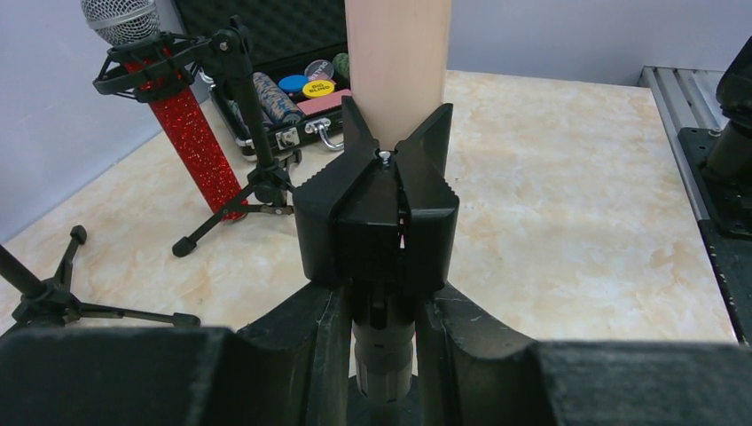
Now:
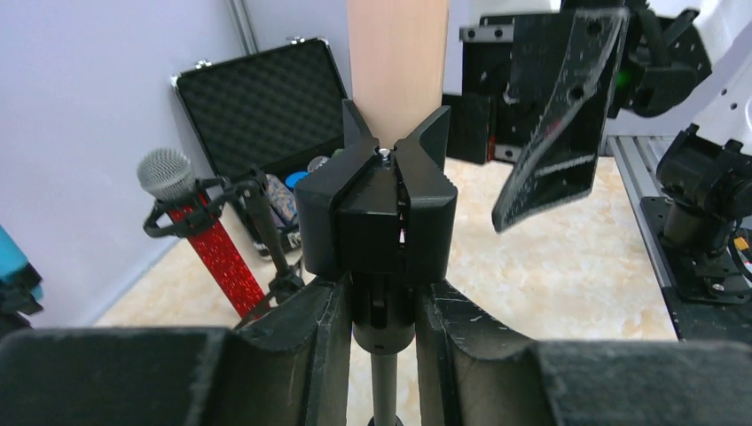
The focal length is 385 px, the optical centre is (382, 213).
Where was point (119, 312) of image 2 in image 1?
[78, 203]
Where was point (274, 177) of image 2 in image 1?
[265, 75]
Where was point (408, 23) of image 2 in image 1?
moved
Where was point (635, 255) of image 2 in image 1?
[669, 186]
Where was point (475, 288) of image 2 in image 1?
[485, 206]
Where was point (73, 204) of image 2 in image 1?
[19, 69]
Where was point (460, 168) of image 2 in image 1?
[475, 86]
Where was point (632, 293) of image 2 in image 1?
[664, 223]
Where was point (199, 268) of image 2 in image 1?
[174, 165]
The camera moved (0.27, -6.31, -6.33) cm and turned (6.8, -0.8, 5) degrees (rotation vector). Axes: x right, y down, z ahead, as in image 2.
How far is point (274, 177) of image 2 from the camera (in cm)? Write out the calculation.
Same point in image 1: (265, 75)
Lens distortion: small
Corrected for the turn = (265, 75) rotated by (-6.8, 0.8, -5) degrees = (265, 135)
Disparity in y = 135 - 177 = -42 px
Pixels from centre = 135 - 213 = -78 px
Depth = (focal length · move down - pixels from centre · move ahead) / disparity = (385 · (-6.31) - (-78) · (-6.33)) / (-42) = (-2429.35 - 493.74) / (-42) = -2923.09 / (-42) = 69.6 cm
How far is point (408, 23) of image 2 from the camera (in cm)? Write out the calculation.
Same point in image 1: it moved, so can't triangulate
Depth ≈ 11.4 cm
